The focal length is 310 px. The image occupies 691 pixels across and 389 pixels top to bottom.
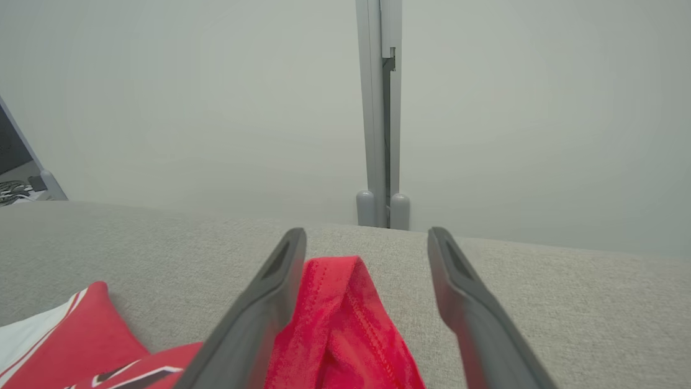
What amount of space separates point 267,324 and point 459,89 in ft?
1.655

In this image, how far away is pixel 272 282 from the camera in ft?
0.265

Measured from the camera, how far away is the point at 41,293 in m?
0.258

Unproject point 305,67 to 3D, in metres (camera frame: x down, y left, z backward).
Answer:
(-0.223, 0.070, -0.554)

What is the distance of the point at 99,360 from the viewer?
177mm

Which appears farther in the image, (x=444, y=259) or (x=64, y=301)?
(x=64, y=301)

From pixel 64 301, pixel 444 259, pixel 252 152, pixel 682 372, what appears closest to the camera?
pixel 444 259

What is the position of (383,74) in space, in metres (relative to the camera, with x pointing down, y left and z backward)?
(-0.204, -0.066, -0.532)

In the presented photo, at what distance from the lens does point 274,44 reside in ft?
1.810

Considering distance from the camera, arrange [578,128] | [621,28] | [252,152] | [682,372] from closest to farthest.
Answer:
[682,372] → [621,28] → [578,128] → [252,152]

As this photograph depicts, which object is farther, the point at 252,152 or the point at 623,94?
the point at 252,152

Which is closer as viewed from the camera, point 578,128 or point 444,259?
point 444,259

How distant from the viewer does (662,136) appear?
0.422 m

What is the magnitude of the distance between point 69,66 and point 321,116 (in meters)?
0.607

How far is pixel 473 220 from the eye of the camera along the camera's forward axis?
0.598m

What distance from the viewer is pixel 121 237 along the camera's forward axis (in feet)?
1.102

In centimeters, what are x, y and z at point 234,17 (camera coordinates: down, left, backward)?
(-30.4, 19.2, -54.9)

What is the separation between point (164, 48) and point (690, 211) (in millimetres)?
985

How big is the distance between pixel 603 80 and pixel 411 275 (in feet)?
1.402

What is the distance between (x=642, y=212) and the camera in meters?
0.483

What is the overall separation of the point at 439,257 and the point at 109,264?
0.320 meters

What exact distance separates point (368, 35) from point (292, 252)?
49.3 cm

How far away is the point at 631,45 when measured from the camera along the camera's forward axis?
38.8cm
